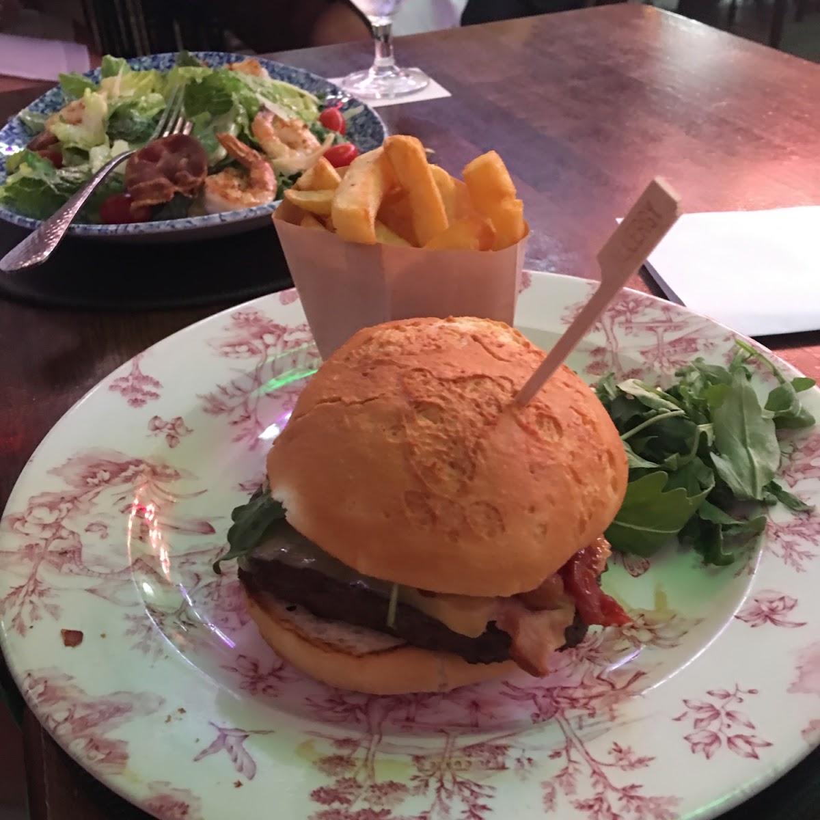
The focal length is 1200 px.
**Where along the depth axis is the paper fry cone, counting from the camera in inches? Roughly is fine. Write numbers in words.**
Eighteen inches

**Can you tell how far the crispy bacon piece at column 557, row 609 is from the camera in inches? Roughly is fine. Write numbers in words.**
Fifteen inches

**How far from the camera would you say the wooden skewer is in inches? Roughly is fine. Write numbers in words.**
Thirteen inches

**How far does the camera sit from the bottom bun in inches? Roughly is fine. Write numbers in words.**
Fifteen inches

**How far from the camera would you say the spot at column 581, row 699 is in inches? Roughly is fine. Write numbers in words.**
Fifteen inches

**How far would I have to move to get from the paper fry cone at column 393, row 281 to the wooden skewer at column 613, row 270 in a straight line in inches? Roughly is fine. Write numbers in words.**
Six inches

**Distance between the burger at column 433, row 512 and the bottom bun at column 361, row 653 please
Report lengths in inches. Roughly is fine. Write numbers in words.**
Two inches

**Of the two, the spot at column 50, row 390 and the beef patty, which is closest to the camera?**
The beef patty

